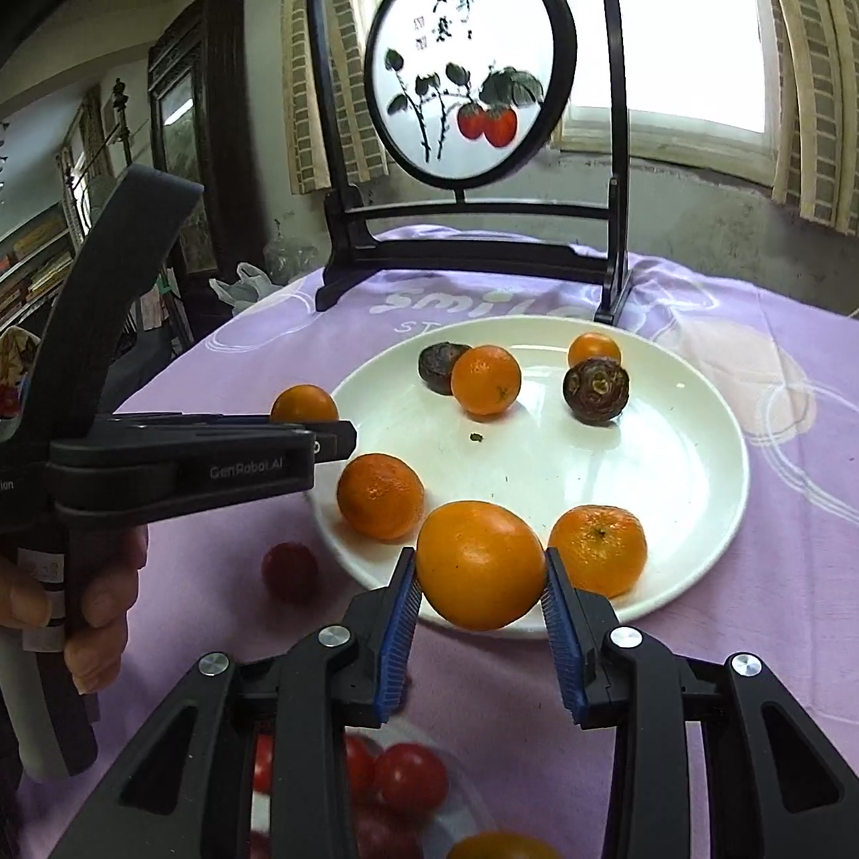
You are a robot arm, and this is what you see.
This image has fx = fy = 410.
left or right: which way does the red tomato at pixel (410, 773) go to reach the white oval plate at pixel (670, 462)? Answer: right
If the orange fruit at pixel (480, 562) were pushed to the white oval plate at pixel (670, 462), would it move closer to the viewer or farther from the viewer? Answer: farther
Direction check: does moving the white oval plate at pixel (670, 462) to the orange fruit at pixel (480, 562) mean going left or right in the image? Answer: left
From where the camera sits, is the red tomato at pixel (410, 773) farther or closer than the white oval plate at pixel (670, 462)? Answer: closer
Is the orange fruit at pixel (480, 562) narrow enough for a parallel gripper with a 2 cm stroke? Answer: no
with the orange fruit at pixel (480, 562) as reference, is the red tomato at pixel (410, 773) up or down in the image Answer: down
